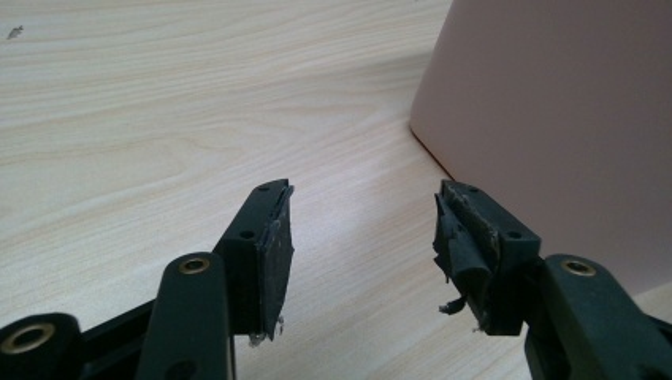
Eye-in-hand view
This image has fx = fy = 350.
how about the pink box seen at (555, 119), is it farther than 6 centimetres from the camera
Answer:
Yes
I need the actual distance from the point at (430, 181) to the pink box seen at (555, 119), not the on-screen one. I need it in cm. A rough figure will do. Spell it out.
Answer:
Eight centimetres
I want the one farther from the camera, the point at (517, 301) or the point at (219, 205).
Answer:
The point at (219, 205)
